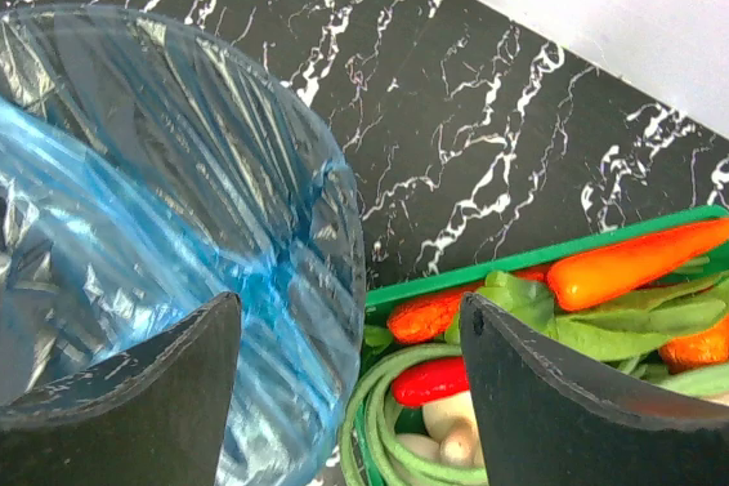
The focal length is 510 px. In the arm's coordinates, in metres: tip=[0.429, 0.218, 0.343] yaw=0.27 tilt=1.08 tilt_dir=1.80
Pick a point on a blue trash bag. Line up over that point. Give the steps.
Blue trash bag: pixel (134, 174)
Spot straight below the gripper: (344, 317)
Offset right in the picture ≈ -0.084 m
Offset up in the picture ≈ 0.056 m
Picture right, in the arm's axes = (cos(yaw), sin(yaw)) = (cos(0.27), sin(0.27)) = (0.964, 0.267)
Picture up, in the arm's axes = (-sin(yaw), cos(yaw)) = (-0.267, 0.964)
Move = offset right · picture right + offset up · picture up = -0.084 · (0.964, 0.267) + 0.056 · (-0.267, 0.964) = (-0.096, 0.032) m
New position = tip + move = (0.429, 0.218) + (-0.096, 0.032) = (0.333, 0.250) m
Distance to move = √((-0.096)² + 0.032²) = 0.101 m
Already lined up (within 0.02 m)? 0.101 ≥ 0.02, so no
